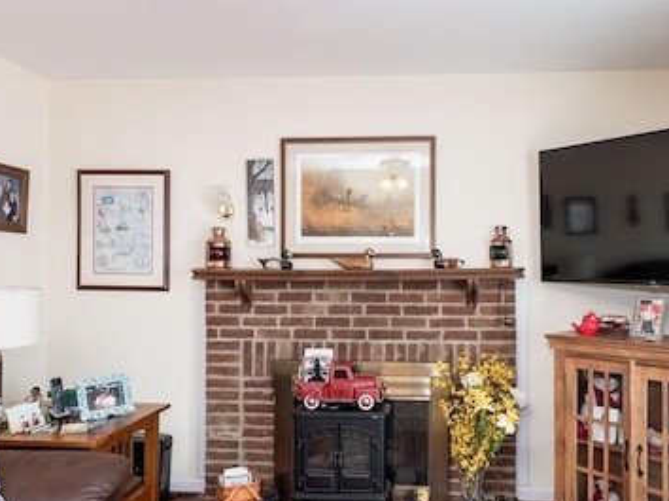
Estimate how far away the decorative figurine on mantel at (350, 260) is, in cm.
328.3
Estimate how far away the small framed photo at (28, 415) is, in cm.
259.8
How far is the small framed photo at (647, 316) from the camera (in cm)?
261.7
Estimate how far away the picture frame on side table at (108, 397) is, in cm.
282.6
